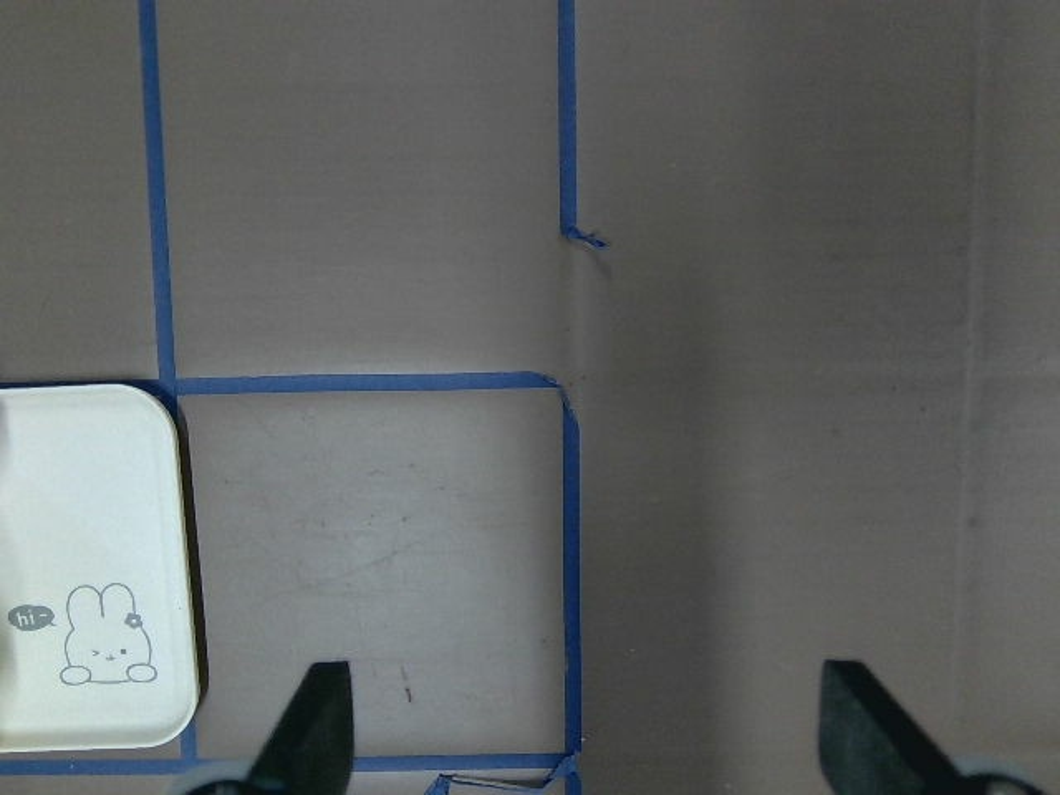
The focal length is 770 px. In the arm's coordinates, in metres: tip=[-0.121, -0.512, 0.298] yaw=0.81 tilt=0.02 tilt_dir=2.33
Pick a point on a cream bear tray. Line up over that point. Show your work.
Cream bear tray: pixel (96, 633)
Spot straight below the gripper: (554, 454)
Gap right in the image ~ -0.283 m
Gap up in the image ~ -0.108 m
Image right, in the arm's axes = (cos(yaw), sin(yaw)) = (cos(0.81), sin(0.81)) = (0.689, 0.724)
Image up, in the arm's axes = (-sin(yaw), cos(yaw)) = (-0.724, 0.689)
Move = gap right * image right + gap up * image up = -0.283 * (0.689, 0.724) + (-0.108) * (-0.724, 0.689) = (-0.117, -0.279) m
New position = tip + move = (-0.121, -0.512) + (-0.117, -0.279) = (-0.238, -0.791) m
Distance to move = sqrt((-0.117)**2 + (-0.279)**2) = 0.303 m
Lined up before the move (within 0.02 m)? 0.303 >= 0.02, so no
